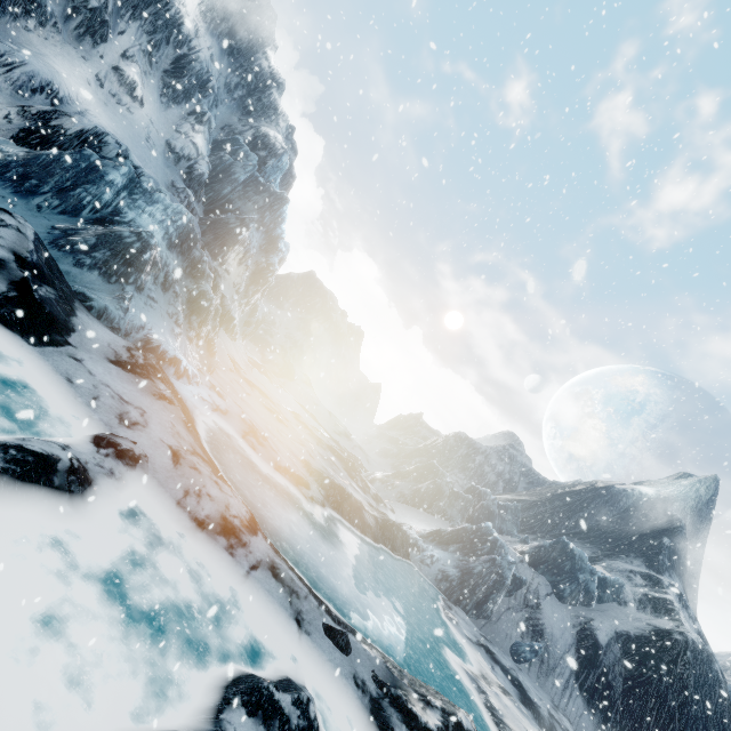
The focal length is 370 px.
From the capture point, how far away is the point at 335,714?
6.57 meters

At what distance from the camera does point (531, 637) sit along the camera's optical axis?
2559 centimetres

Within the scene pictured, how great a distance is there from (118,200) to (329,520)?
1671cm

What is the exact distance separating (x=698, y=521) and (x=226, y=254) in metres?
64.8

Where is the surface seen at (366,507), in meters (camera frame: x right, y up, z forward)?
(0.04, -9.25, 23.77)

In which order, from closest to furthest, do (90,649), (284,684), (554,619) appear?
(90,649) < (284,684) < (554,619)

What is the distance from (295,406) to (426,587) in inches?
1289

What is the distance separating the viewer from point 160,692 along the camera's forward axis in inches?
178

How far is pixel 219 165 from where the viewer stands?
30.8 meters

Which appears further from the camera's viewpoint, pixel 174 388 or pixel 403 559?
pixel 403 559

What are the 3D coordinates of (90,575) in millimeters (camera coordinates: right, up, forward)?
(-3758, -2867, 5000)

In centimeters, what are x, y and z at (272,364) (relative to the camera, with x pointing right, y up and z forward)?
(-1641, 10, 6444)

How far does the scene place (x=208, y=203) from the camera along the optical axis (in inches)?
1213

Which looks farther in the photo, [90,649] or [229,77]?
[229,77]

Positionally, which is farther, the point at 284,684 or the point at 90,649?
the point at 284,684

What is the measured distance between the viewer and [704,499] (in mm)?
49375

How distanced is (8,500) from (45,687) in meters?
2.27

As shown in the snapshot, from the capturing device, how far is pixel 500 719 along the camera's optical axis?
13.0 metres

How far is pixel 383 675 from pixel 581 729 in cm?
2377

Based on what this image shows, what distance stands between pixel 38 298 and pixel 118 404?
3156 mm

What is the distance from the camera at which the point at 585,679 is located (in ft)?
80.4

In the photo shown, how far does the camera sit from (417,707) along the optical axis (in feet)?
25.6

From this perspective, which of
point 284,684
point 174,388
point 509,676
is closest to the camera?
point 284,684
